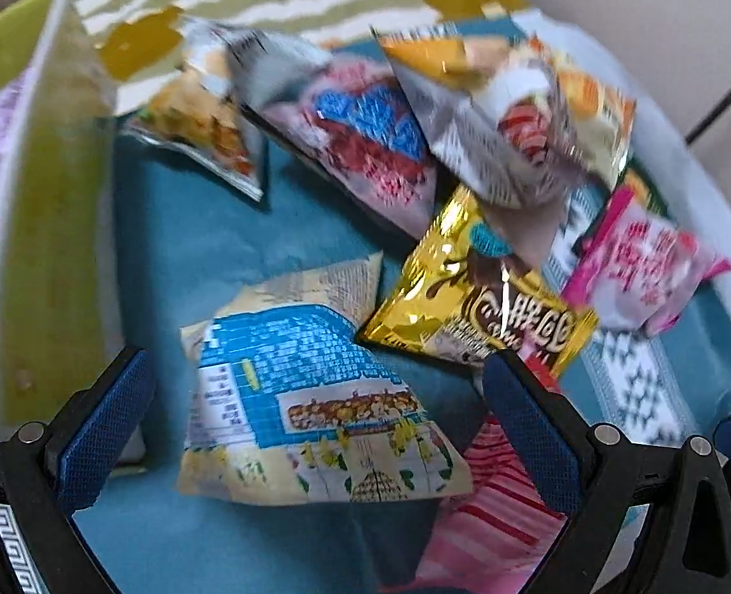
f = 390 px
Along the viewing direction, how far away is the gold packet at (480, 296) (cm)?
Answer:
21.2
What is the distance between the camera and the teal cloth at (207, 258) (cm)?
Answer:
23.4
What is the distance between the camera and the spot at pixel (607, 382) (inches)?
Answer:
9.8
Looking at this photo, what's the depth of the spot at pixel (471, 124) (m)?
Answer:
0.182
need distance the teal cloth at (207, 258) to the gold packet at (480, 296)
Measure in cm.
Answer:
16.7
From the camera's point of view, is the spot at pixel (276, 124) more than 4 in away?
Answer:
Yep.
